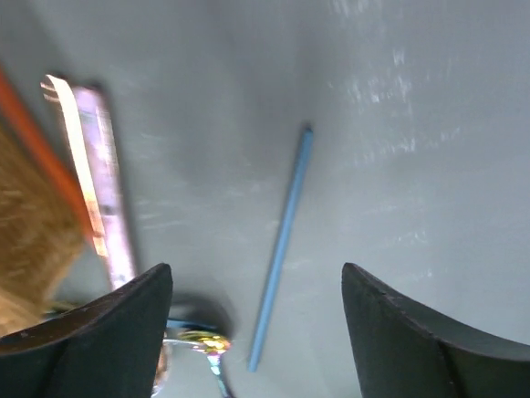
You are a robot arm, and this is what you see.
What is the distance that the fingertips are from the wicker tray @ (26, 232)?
Approximately 10.1 cm
